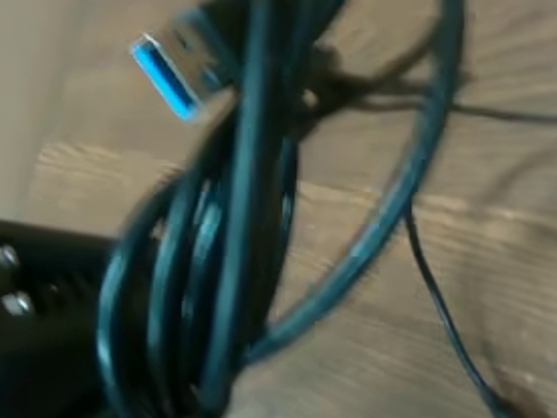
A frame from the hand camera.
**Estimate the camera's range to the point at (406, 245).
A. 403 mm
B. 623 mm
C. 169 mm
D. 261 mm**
A

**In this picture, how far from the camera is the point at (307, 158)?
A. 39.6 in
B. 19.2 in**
B

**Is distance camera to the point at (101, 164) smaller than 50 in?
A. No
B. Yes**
B

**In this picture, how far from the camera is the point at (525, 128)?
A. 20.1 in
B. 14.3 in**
B

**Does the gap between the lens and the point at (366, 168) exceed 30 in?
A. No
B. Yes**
A

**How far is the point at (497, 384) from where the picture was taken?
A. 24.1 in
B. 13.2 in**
B

